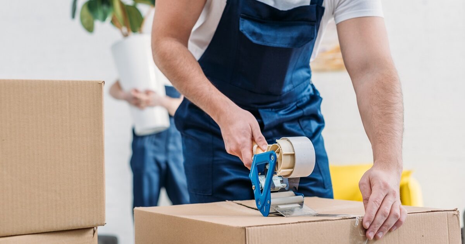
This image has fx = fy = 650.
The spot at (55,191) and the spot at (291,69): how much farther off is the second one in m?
~0.5 m.
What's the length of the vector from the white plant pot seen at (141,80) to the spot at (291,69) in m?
~1.3 m.
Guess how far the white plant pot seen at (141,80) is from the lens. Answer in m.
~3.3 m.
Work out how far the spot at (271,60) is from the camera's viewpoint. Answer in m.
~2.1 m.
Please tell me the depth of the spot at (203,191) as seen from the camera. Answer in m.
~2.1 m.
